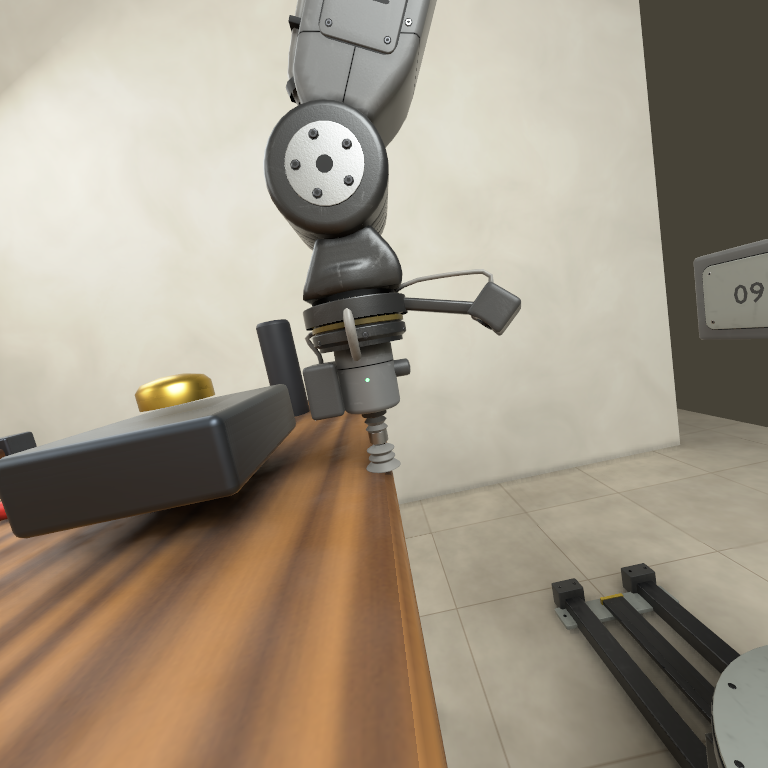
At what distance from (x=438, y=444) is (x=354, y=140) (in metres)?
1.561

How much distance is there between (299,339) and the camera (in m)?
1.567

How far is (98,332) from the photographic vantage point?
152.4cm

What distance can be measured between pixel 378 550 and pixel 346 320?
120 millimetres

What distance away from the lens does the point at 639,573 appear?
909 millimetres

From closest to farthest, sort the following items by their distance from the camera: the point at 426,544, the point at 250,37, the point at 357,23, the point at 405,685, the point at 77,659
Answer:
the point at 405,685
the point at 77,659
the point at 357,23
the point at 426,544
the point at 250,37

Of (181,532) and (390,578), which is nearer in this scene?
(390,578)

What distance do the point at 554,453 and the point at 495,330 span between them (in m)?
1.724

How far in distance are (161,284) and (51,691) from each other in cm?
175.2

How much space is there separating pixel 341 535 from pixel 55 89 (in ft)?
7.372

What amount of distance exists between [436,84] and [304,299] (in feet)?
5.901

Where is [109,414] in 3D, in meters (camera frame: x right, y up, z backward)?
(-1.278, -0.142, -1.568)

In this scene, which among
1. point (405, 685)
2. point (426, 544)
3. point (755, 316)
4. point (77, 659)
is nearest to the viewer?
point (405, 685)

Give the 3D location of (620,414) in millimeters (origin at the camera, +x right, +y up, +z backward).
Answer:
(1179, -152, -1679)

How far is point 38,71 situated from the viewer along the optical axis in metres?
1.393

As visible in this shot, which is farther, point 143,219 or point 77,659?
point 143,219

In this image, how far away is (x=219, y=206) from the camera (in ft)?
4.871

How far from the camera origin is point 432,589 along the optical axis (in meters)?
1.084

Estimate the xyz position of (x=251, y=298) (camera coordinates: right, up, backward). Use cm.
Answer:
(-60.4, 39.0, -153.6)

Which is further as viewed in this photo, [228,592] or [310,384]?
[310,384]

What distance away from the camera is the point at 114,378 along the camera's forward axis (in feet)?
5.086

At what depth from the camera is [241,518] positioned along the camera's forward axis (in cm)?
20.3

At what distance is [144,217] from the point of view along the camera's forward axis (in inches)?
58.12
